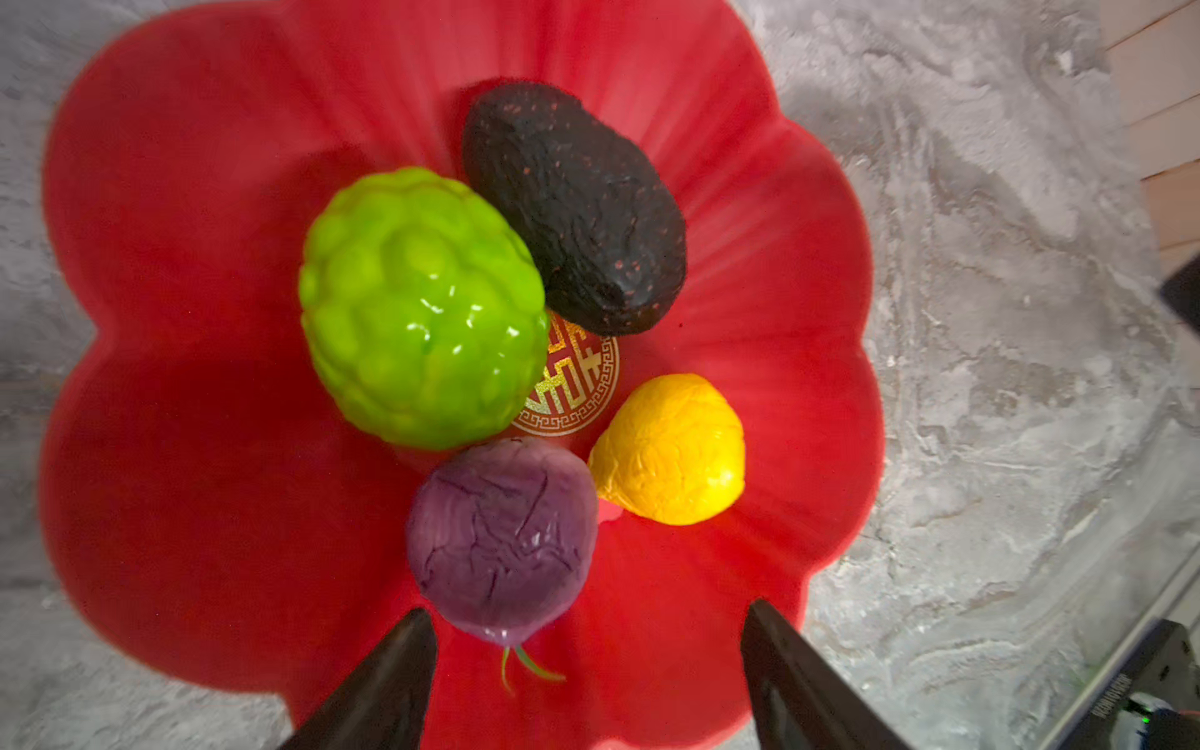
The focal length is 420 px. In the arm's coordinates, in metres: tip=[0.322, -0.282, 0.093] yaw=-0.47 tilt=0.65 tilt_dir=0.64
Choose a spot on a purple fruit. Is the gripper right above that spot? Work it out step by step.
Purple fruit: pixel (504, 539)
Spot straight below the gripper: (557, 591)
Offset right in the picture ≈ -0.015 m
Offset up in the picture ≈ 0.014 m
Picture right, in the arm's axes = (cos(yaw), sin(yaw)) = (cos(-0.47), sin(-0.47)) = (0.892, -0.453)
Picture up, in the arm's axes = (-sin(yaw), cos(yaw)) = (0.453, 0.892)
Move = offset right × picture right + offset up × picture up = -0.015 × (0.892, -0.453) + 0.014 × (0.453, 0.892) = (-0.007, 0.019) m
Goal = tip + move = (0.322, -0.282) + (-0.007, 0.019) = (0.315, -0.263) m
Distance to move = √((-0.007)² + 0.019²) = 0.02025 m
Lined up (within 0.02 m)? 0.02025 ≥ 0.02, so no
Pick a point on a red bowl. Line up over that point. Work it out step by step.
Red bowl: pixel (195, 260)
Spot straight below the gripper: (557, 591)
Offset right in the picture ≈ -0.094 m
Offset up in the picture ≈ 0.083 m
Picture right, in the arm's axes = (cos(yaw), sin(yaw)) = (cos(-0.47), sin(-0.47)) = (0.892, -0.453)
Picture up, in the arm's axes = (-sin(yaw), cos(yaw)) = (0.453, 0.892)
Move = offset right × picture right + offset up × picture up = -0.094 × (0.892, -0.453) + 0.083 × (0.453, 0.892) = (-0.046, 0.117) m
Goal = tip + move = (0.322, -0.282) + (-0.046, 0.117) = (0.276, -0.165) m
Distance to move = √((-0.046)² + 0.117²) = 0.126 m
Lined up already (within 0.02 m)? 0.126 ≥ 0.02, so no
